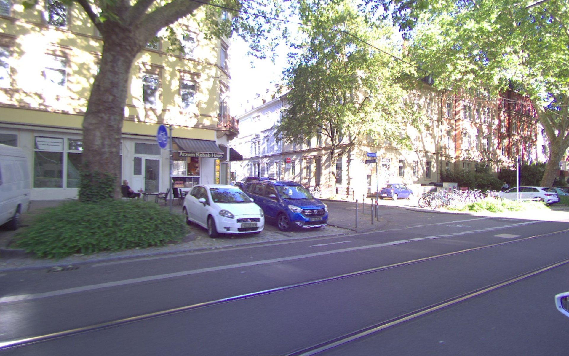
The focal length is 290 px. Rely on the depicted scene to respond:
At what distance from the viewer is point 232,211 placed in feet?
27.4

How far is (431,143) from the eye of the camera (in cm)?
3493

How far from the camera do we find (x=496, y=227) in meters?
10.0

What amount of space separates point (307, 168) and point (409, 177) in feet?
38.2

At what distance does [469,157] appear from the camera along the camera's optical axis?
3804cm

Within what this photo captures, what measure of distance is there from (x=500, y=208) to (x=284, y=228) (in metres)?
14.5

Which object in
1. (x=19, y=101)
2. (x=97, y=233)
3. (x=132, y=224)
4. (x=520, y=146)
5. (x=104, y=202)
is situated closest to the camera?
(x=97, y=233)

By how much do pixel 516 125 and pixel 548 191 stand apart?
3175cm

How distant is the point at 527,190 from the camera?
22063 millimetres

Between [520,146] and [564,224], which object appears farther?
[520,146]

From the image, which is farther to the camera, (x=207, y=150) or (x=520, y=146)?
(x=520, y=146)

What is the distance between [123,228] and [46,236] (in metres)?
1.43

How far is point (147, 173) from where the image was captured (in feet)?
69.5

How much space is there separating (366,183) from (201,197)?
28.1m

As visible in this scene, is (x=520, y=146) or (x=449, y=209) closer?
(x=449, y=209)

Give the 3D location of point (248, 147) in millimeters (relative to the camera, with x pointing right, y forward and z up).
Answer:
(-6512, 49213, 5258)

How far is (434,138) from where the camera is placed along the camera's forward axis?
3519 cm

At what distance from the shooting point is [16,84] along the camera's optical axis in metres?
15.3

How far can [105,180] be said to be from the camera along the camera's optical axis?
805cm

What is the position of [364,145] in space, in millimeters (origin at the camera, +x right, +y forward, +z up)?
(7679, 28858, 3330)

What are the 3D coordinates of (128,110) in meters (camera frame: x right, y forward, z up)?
(-9.72, 17.93, 4.12)

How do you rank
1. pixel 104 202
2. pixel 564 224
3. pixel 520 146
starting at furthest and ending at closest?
1. pixel 520 146
2. pixel 564 224
3. pixel 104 202

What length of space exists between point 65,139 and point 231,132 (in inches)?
410
